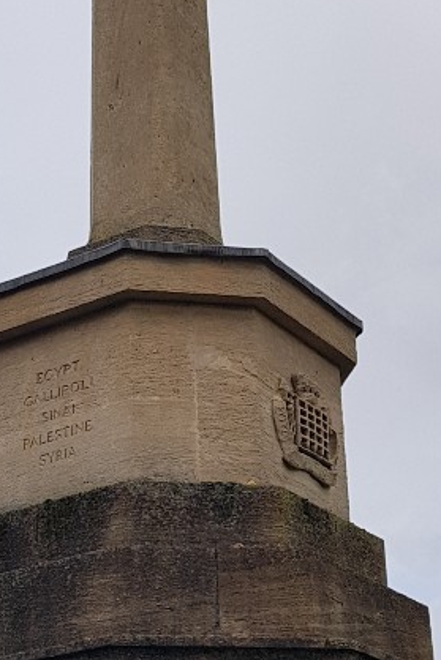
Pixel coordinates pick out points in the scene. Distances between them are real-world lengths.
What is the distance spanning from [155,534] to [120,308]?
4.57 ft

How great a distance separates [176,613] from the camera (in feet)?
24.0

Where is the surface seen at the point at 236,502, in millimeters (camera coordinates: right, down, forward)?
(81, 897, 7744)

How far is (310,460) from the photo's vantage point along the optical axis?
852 cm

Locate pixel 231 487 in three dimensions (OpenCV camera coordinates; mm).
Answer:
(57, 821, 7799)

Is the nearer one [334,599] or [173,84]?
[334,599]

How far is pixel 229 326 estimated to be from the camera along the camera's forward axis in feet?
27.4

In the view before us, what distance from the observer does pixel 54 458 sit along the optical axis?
26.9 feet

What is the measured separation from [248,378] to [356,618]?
1452 millimetres

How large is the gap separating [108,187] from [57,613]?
2937mm

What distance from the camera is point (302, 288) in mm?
8745

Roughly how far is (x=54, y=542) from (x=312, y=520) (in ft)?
4.50

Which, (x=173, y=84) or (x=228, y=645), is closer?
(x=228, y=645)

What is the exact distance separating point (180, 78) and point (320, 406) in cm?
229

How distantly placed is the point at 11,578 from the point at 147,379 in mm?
1295

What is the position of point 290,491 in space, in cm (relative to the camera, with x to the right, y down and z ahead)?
(37, 86, 797)

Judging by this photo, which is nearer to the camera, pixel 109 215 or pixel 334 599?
pixel 334 599

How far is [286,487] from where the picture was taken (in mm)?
8230

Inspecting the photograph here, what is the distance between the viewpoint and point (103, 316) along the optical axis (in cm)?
834

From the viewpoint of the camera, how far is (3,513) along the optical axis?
809 centimetres

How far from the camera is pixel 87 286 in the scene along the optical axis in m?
8.33
